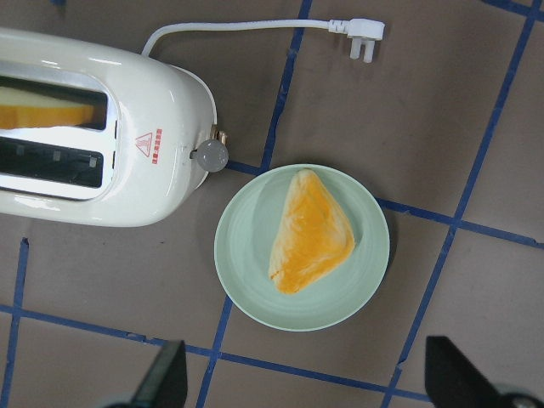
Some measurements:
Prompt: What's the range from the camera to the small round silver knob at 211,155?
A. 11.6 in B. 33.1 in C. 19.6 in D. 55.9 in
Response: A. 11.6 in

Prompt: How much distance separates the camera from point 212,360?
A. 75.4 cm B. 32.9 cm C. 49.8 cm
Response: C. 49.8 cm

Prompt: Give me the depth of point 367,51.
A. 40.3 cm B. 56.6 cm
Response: A. 40.3 cm

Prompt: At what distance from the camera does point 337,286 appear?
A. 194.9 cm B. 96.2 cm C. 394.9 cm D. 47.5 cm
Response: D. 47.5 cm

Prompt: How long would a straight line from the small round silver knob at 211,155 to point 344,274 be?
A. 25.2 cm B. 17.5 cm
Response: A. 25.2 cm

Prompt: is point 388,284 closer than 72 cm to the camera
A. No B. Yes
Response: B. Yes

